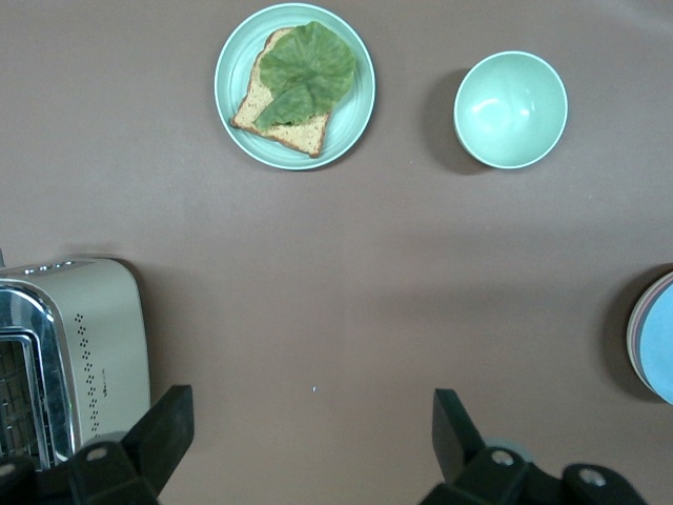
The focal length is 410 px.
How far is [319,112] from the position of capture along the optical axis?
19.94 inches

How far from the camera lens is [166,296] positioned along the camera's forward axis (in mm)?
558

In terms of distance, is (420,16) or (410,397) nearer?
(420,16)

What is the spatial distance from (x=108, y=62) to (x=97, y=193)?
169 millimetres

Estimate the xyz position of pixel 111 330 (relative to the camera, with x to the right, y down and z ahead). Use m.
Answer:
(-0.263, 0.085, 0.467)

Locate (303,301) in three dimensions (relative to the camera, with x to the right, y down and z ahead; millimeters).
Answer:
(-50, 61, 560)

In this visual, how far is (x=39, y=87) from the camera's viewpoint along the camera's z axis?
524 mm

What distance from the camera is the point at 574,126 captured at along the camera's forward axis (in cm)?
53.5

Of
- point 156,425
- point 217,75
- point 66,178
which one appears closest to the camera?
point 156,425

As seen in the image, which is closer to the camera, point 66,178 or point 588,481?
point 588,481

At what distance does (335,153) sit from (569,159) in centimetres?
31.2

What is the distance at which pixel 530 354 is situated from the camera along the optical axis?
57.2 centimetres

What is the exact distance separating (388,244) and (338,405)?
23.9 cm

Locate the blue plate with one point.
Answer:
(660,359)

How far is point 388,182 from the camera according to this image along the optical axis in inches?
21.35

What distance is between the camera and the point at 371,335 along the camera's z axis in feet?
1.86

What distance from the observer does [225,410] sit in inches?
22.78

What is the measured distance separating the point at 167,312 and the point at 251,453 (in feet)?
0.78
